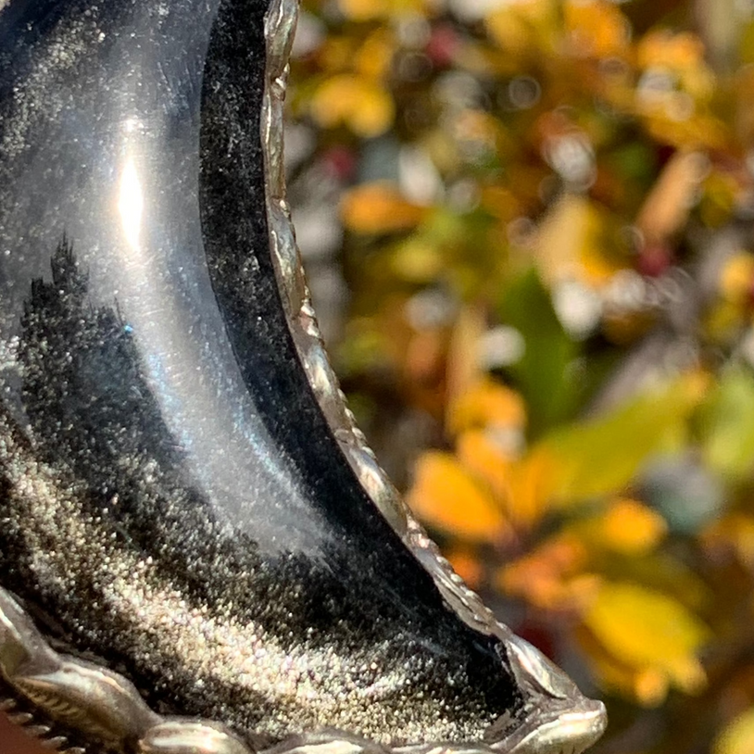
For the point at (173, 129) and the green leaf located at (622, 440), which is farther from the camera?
The green leaf located at (622, 440).
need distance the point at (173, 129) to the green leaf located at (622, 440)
About 10.5 cm.
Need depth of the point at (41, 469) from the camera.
About 18.8 cm.
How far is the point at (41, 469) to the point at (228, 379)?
About 2.3 cm.
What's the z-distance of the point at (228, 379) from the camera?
About 19.7 cm.
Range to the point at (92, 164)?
About 19.6 cm.
